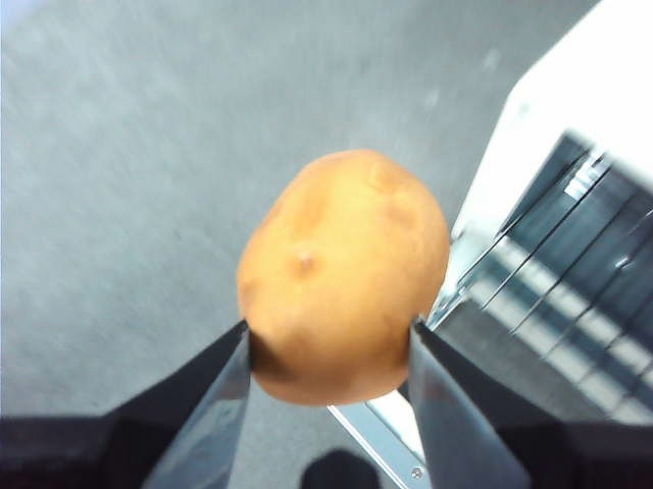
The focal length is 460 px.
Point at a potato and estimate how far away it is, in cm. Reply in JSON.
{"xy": [343, 262], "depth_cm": 11.6}
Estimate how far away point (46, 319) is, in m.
0.372
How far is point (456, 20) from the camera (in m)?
0.444
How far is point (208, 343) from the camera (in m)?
0.357
